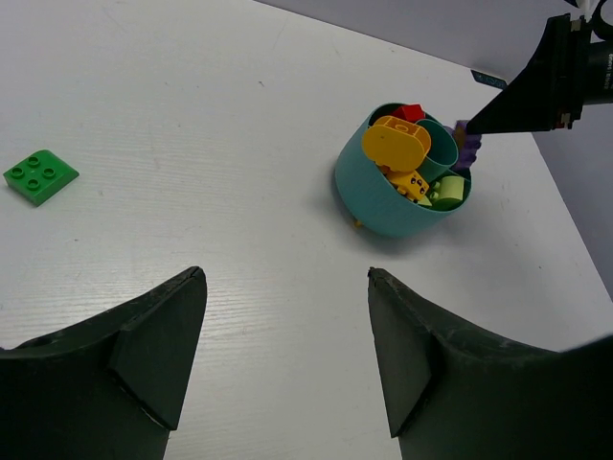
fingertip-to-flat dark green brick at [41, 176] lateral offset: 221 millimetres to the left.
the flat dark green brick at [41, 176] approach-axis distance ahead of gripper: 161 millimetres.
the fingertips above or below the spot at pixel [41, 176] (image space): Below.
